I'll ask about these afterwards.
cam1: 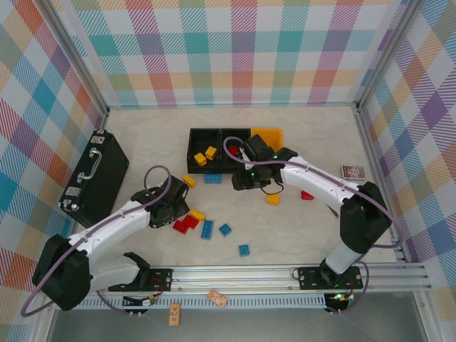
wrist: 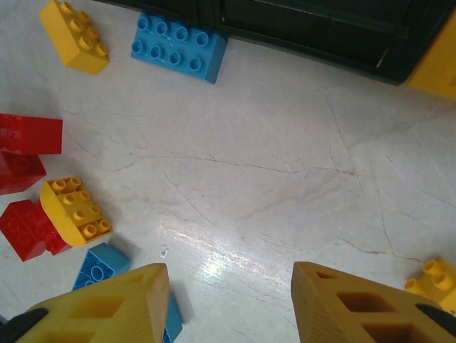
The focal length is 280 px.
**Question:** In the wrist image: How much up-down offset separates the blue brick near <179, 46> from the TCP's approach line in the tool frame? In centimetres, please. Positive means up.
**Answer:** 6.5

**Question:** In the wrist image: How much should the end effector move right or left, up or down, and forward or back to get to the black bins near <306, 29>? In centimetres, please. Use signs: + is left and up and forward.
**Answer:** (-4.1, 7.5, 9.7)

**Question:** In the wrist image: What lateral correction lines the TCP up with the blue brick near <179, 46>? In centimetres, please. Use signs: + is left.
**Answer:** 3.4

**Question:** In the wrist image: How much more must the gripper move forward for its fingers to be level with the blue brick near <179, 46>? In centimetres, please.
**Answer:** 14.3

